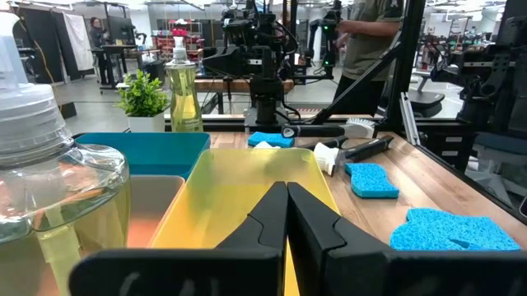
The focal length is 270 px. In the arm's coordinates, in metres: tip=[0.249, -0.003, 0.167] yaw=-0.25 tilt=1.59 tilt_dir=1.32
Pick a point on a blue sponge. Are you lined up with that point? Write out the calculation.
Blue sponge: at (438, 230)
Going straight down, the gripper lands: below the picture
Gap right in the picture ≈ 0.220 m
Gap up in the picture ≈ 0.203 m
Picture right, in the arm's axes = (cos(yaw), sin(yaw)) = (cos(-0.25), sin(-0.25)) = (0.969, -0.247)
Picture up, in the arm's axes = (-sin(yaw), cos(yaw)) = (0.247, 0.969)
Move = gap right × picture right + gap up × picture up = 0.220 × (0.969, -0.247) + 0.203 × (0.247, 0.969) = (0.263, 0.142) m
Target = tip + move = (0.249, -0.003) + (0.263, 0.142) = (0.512, 0.139) m
Length of the move = √(0.263² + 0.142²) = 0.299 m
Lined up (within 0.02 m)? 0.299 ≥ 0.02, so no
